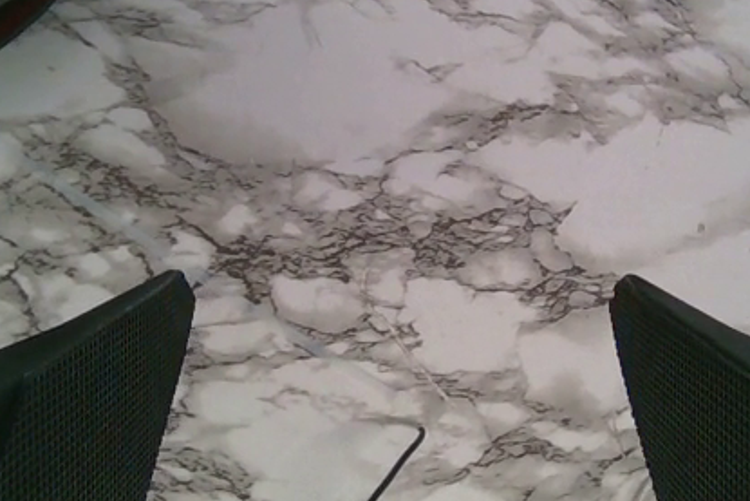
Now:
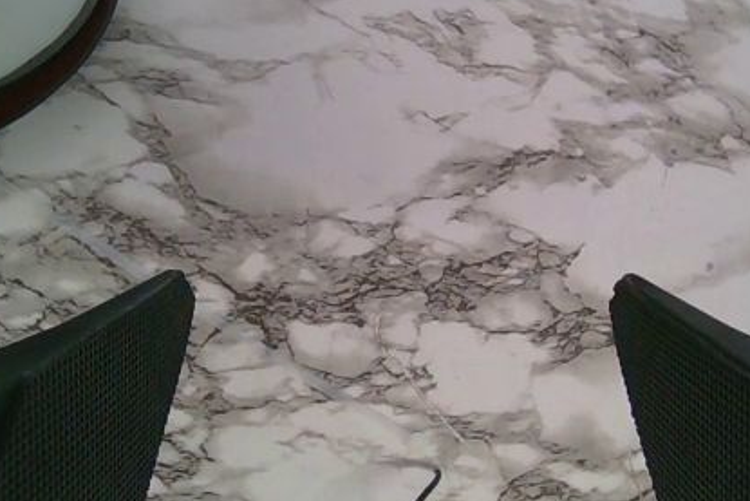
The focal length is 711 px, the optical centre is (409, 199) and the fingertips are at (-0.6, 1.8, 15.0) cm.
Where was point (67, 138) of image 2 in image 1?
[40, 80]
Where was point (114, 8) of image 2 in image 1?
out of view
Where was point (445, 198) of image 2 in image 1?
[435, 151]
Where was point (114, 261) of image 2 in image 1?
[90, 210]
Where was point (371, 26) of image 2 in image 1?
out of view
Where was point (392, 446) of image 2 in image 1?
[376, 403]
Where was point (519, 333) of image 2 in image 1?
[507, 292]
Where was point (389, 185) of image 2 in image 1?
[378, 137]
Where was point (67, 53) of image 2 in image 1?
out of view
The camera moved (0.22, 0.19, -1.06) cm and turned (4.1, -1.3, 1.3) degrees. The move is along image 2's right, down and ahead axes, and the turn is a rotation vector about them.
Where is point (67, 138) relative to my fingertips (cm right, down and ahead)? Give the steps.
In image 1: (40, 80)
Lens distortion: small
Without the rotation = (40, 80) rotated by (-4.1, 1.3, -1.3) degrees = (61, 141)
Parallax in x = 61 − 67 = -6 px, too small to triangulate
Estimated depth ≈ 30.5 cm
Right of the camera = (x − centre x) × depth ÷ focal length = (67 − 409) × 30.5 ÷ 711 = -14.7 cm
Down from the camera = (y − centre y) × depth ÷ focal length = (138 − 199) × 30.5 ÷ 711 = -2.6 cm
From the fingertips = (right, down, depth) − fingertips = (-14.7, -2.6, 30.5) − (-0.6, 1.8, 15.0) = (-14.1, -4.4, 15.5) cm
Between the fingers? no
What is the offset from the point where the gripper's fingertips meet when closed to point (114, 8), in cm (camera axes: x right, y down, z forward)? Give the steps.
In image 1: out of view, so can't triangulate
Estimated depth ≈ 30.5 cm
Right of the camera ≈ -12.8 cm
Down from the camera ≈ -8.3 cm
From the fingertips = (right, down, depth) − fingertips = (-12.8, -8.3, 30.5) − (-0.6, 1.8, 15.0) = (-12.2, -10.1, 15.5) cm
Between the fingers? no
